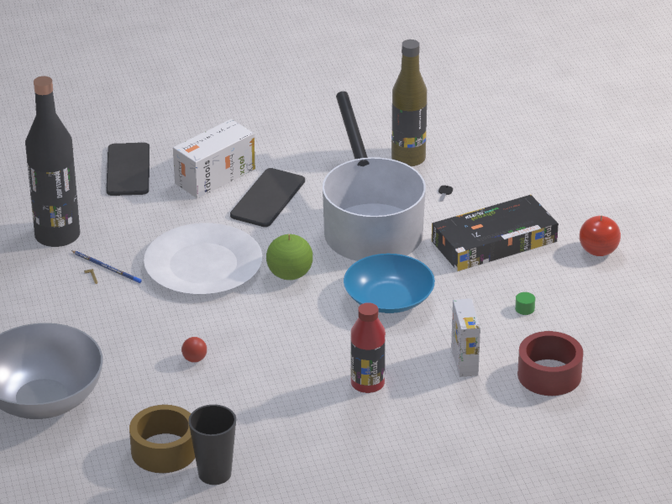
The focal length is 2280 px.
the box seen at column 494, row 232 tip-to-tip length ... 0.7 feet
